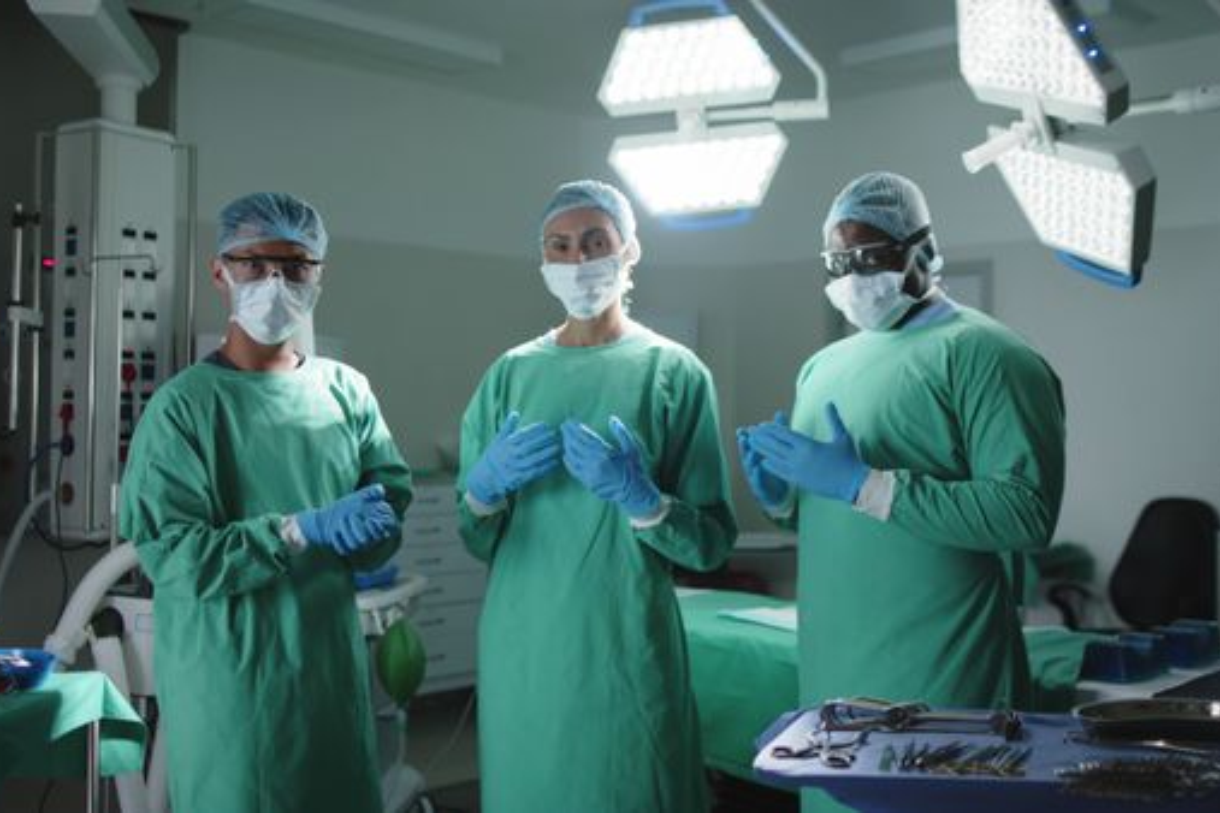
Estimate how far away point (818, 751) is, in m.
1.596
